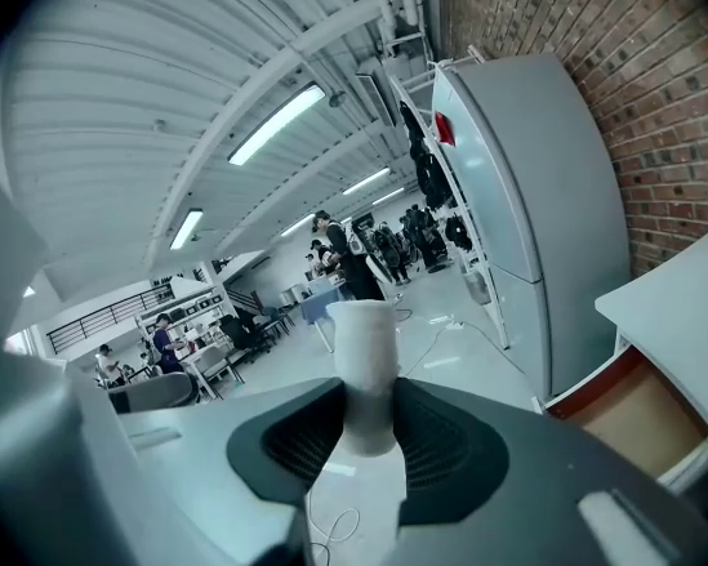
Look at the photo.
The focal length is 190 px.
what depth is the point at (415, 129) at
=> 39.6 inches, roughly.
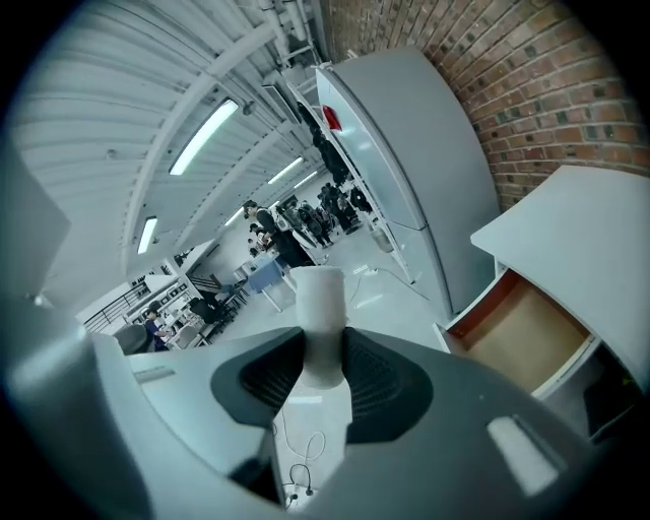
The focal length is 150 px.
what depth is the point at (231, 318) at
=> 140.5 inches, roughly.
